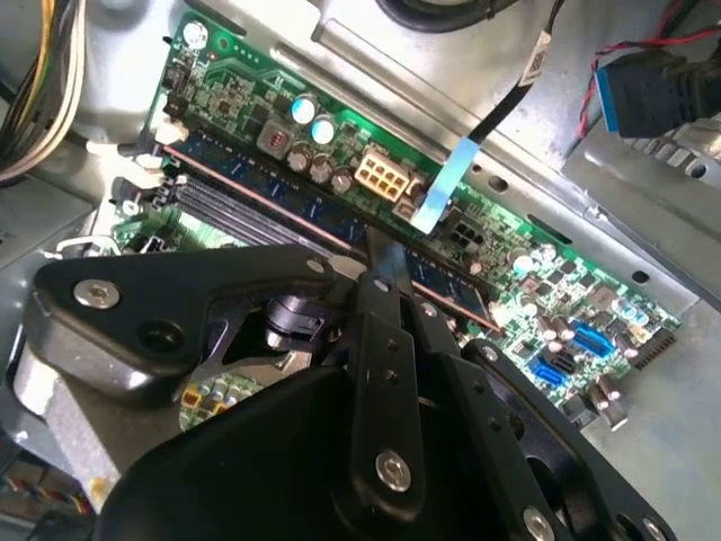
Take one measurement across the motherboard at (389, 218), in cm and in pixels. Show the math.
Physical size: about 23.7 cm
Edge pixels: (146, 126), (676, 328)
Apparent size = sqrt((676 - 146)^2 + (328 - 126)^2) = 567 px
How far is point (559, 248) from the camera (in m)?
0.19
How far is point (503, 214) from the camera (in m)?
0.18
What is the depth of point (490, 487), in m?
0.07
